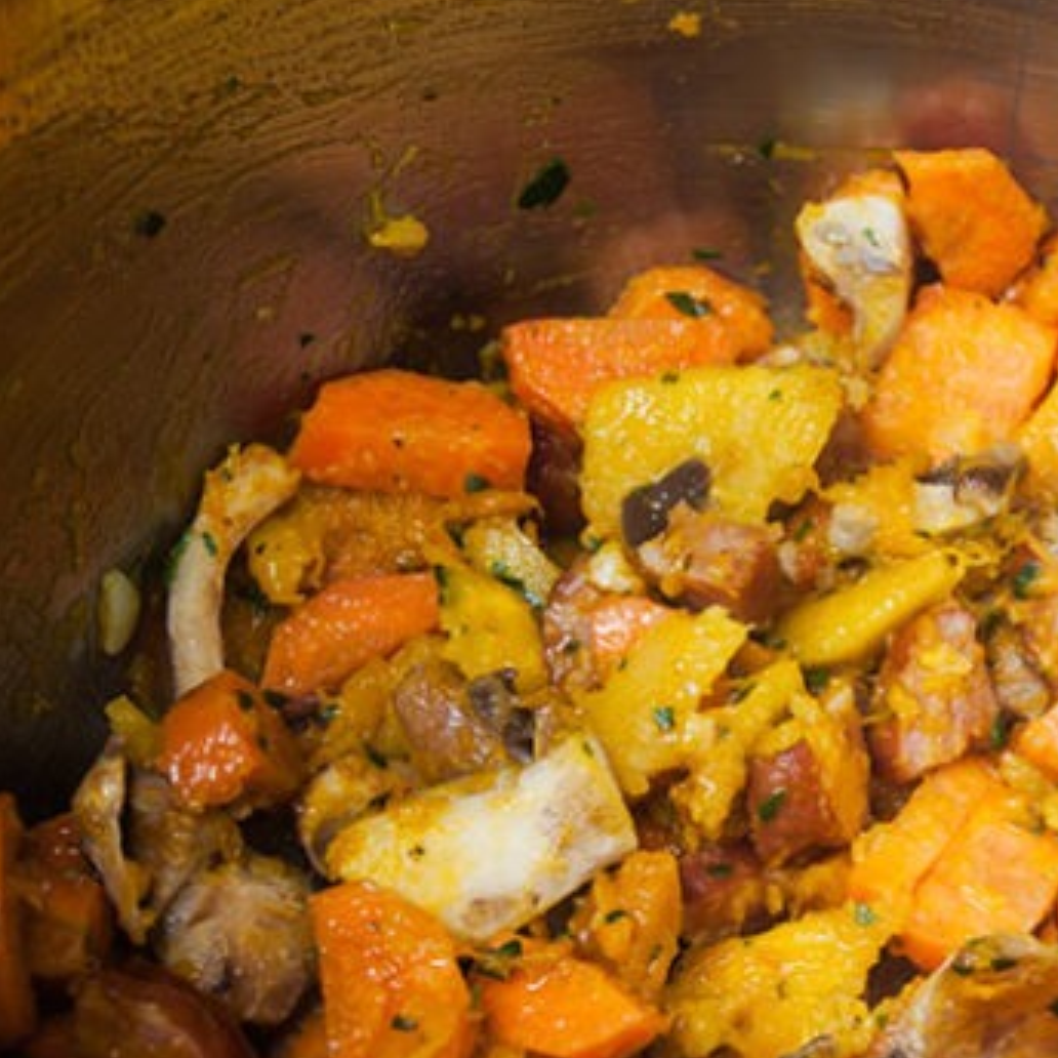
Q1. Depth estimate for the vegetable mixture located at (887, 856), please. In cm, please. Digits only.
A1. 49.7

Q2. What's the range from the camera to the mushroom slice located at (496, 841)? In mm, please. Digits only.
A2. 476

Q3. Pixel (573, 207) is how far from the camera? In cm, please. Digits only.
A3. 53.1

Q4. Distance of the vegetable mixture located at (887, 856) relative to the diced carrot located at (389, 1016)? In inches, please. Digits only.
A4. 2.6

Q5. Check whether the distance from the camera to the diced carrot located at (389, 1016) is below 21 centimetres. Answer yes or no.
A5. No

